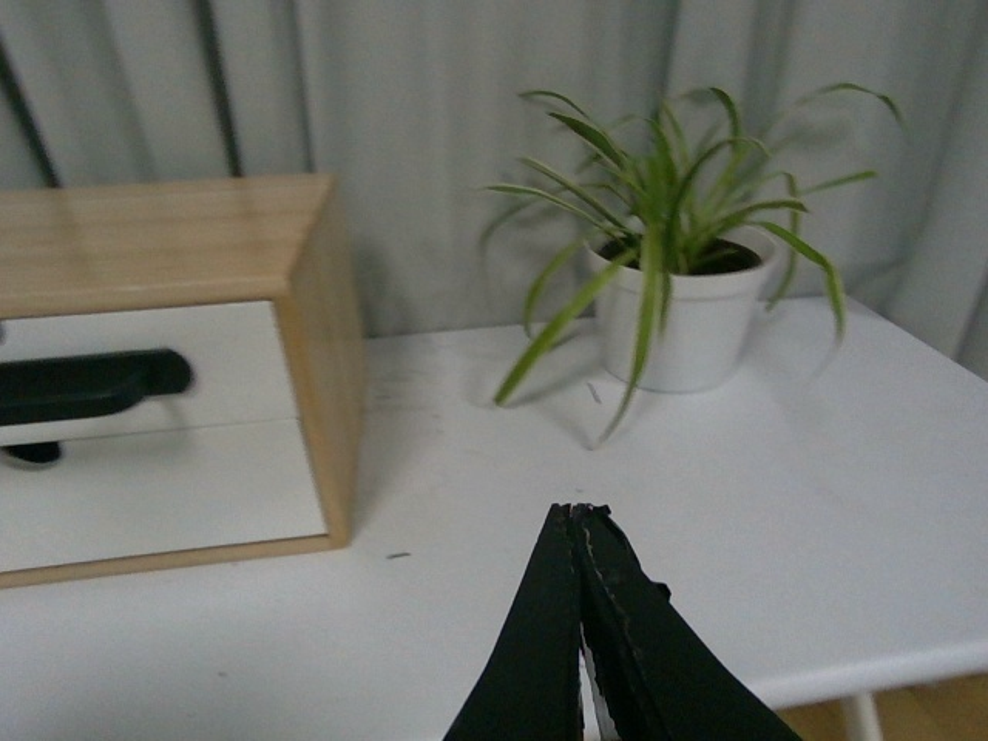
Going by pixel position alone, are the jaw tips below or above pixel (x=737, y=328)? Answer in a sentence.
In the image, the jaw tips are below pixel (x=737, y=328).
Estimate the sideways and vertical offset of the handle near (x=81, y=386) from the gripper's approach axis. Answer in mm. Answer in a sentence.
The alignment correction needed for the handle near (x=81, y=386) in the gripper's own frame is 230 millimeters to the left and 98 millimeters down.
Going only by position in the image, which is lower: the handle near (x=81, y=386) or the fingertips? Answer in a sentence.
In the image, the fingertips appear lower than the handle near (x=81, y=386).
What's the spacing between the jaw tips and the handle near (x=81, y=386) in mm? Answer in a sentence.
From the fingertips, the distance to the handle near (x=81, y=386) comes to 323 millimeters.
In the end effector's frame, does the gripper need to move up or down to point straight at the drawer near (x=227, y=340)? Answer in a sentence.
In the gripper frame, the vertical direction toward the drawer near (x=227, y=340) is down.
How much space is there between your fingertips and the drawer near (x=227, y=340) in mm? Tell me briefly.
Distance from the fingertips to the drawer near (x=227, y=340): 299 millimeters.
